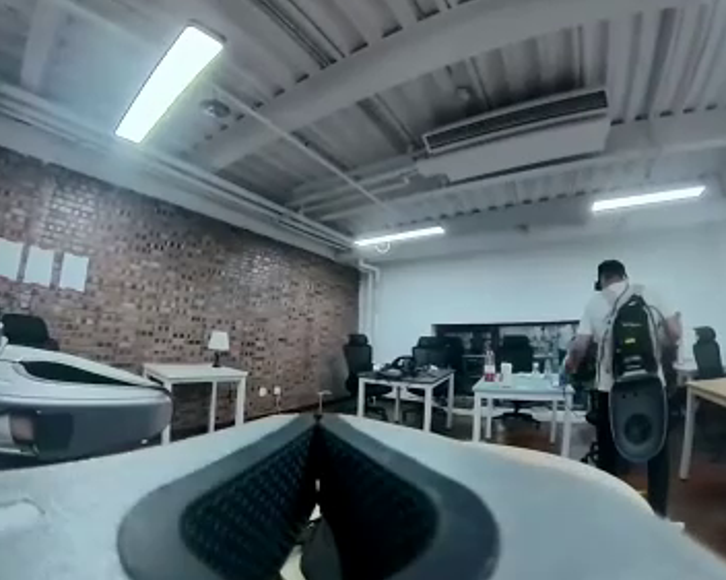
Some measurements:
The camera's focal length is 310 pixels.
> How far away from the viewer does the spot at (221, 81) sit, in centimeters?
Roughly 194.6 centimeters from the viewpoint.
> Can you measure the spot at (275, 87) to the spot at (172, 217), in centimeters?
About 172.8 centimeters, straight-line.
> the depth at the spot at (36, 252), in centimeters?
168.5 centimeters.
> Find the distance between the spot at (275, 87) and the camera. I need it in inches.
The camera is 81.9 inches from the spot at (275, 87).
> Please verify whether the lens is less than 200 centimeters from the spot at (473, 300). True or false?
False
